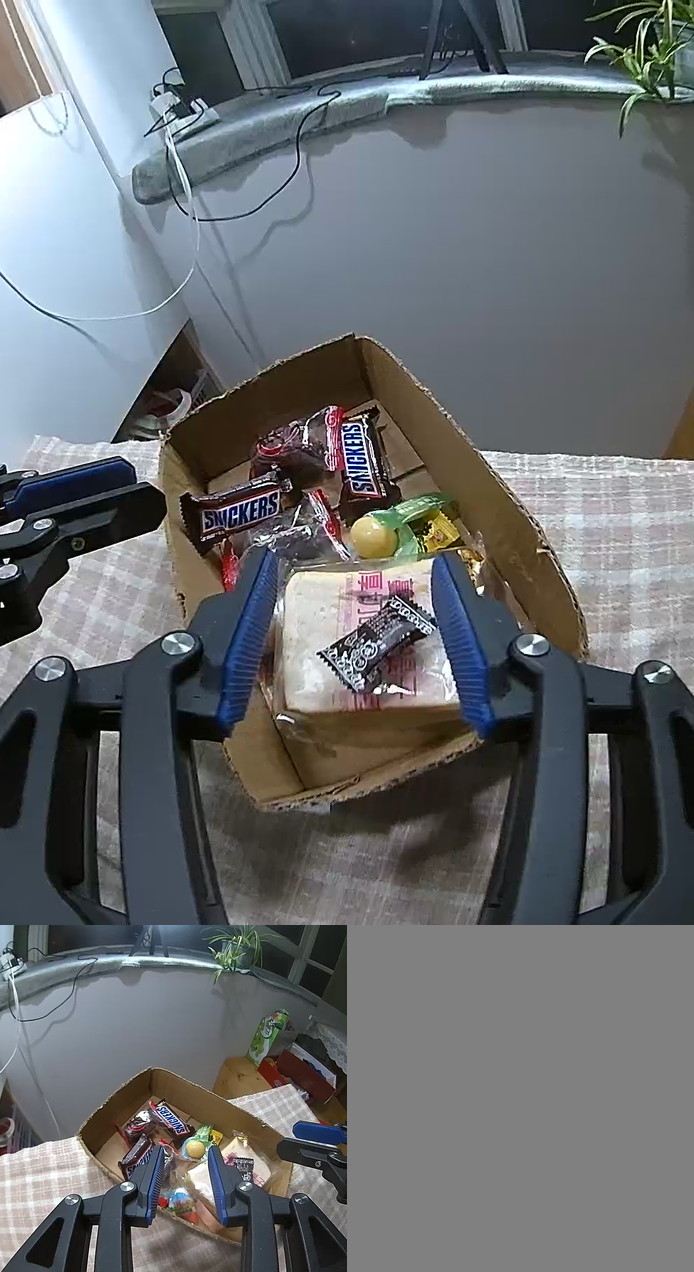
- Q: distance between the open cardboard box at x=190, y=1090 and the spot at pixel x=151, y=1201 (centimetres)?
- roughly 22.5 cm
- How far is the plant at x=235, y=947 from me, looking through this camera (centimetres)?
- roughly 43.7 cm
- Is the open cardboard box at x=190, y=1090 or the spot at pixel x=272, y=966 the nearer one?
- the open cardboard box at x=190, y=1090
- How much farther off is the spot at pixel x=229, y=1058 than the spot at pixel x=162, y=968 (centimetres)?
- roughly 44.1 cm
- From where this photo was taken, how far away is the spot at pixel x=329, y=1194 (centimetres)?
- roughly 22.8 cm
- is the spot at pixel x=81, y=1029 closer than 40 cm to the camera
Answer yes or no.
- no
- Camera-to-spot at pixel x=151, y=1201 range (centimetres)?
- roughly 7.4 cm
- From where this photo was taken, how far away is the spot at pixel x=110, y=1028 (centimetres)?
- roughly 55.3 cm
